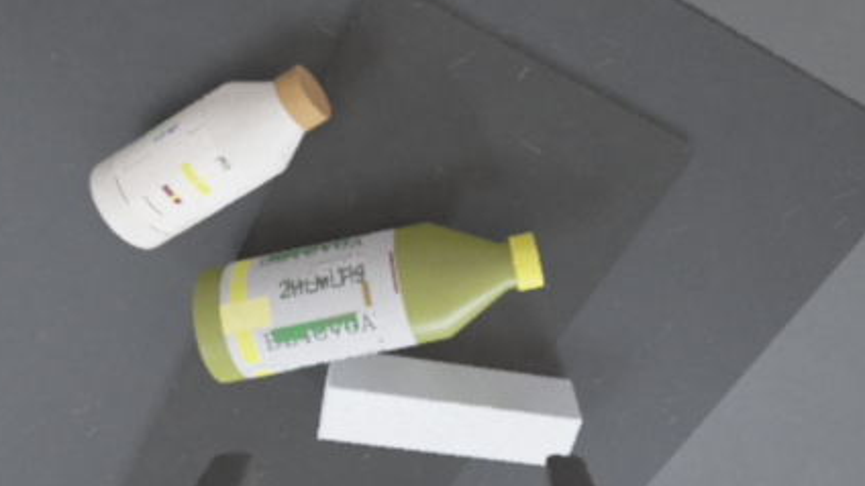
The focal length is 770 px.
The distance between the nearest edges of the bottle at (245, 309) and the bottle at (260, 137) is 27 mm.
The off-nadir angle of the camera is 31 degrees.
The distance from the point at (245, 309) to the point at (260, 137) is 96 mm.
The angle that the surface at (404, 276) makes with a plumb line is 48 degrees.
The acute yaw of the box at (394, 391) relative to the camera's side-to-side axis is 12 degrees.
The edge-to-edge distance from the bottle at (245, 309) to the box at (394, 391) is 23 mm.
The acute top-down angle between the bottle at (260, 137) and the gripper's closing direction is 31 degrees.
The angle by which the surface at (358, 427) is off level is 0 degrees.
